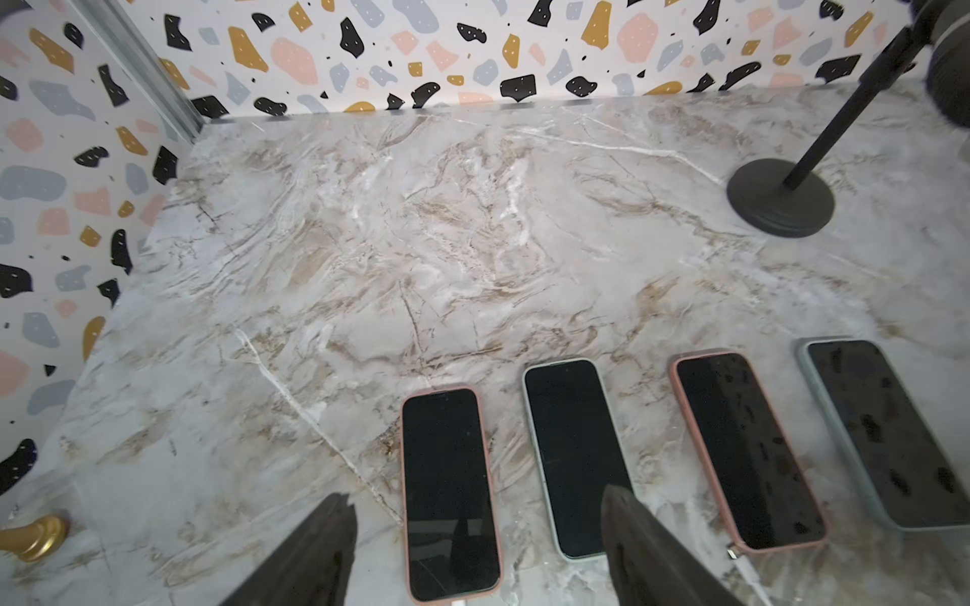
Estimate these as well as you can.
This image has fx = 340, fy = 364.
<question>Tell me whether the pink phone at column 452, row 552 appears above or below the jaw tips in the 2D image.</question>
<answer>Below</answer>
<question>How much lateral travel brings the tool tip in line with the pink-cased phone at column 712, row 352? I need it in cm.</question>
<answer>Right by 23.1 cm</answer>
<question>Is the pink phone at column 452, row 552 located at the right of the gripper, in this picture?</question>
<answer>No</answer>
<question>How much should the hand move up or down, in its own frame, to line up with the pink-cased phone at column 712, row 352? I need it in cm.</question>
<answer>Down by 9.4 cm</answer>
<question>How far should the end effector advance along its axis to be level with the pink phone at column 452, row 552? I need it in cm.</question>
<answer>Roughly 9.3 cm</answer>
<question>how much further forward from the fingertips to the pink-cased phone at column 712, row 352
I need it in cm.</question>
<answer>Roughly 22.2 cm</answer>
